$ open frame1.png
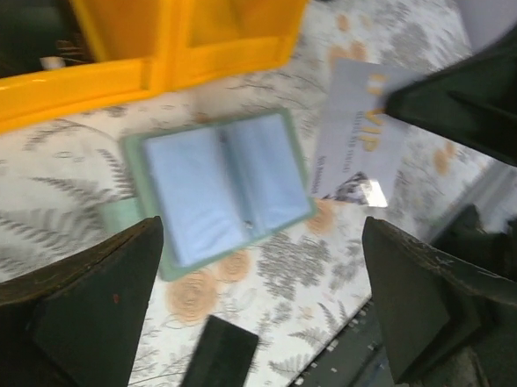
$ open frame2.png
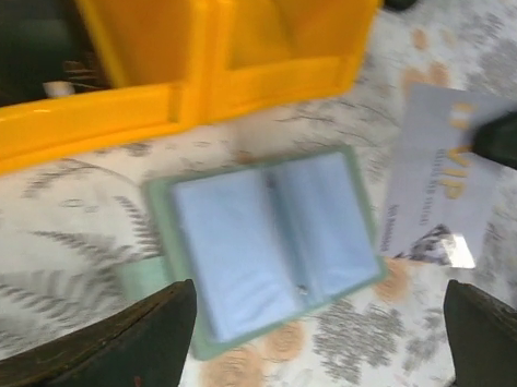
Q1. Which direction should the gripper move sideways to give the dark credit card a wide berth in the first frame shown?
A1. right

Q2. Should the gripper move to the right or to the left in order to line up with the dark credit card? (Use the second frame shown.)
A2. left

